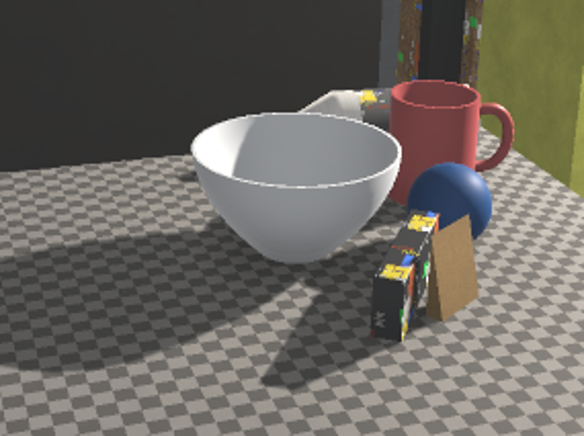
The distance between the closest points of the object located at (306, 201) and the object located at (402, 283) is 0.021 m.
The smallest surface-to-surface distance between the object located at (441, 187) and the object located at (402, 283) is 0.012 m.
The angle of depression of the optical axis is 25°.
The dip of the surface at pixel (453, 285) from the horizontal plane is 77°.
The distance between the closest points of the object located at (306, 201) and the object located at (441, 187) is 0.020 m.
